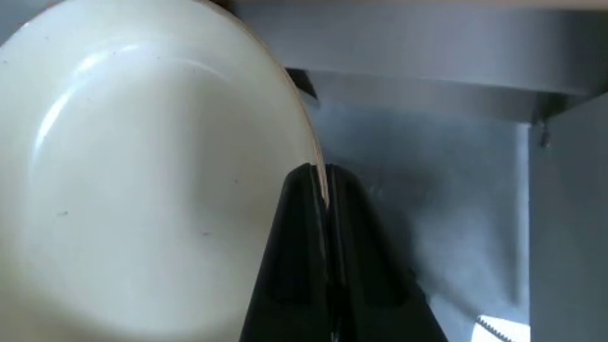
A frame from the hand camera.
### Depth reading at the plate at [127, 191], in metres?
0.172 m

### Find the distance between the plate at [127, 191] and the spot at pixel [40, 289]. Use metres.
0.056 m

### In three-dimensional space, how far apart are the spot at pixel [202, 287] and the spot at pixel [487, 106], in metres?
0.677 m

### If I drew a straight line from the spot at pixel [584, 26] to the spot at pixel [55, 168], how long would it be, in metres?
0.514 m

### Please report the distance between the lens and the spot at pixel [487, 106]. Use metres.
0.721 m

### Estimate the camera's range to the spot at pixel [584, 26]. Use metres.
0.453 m

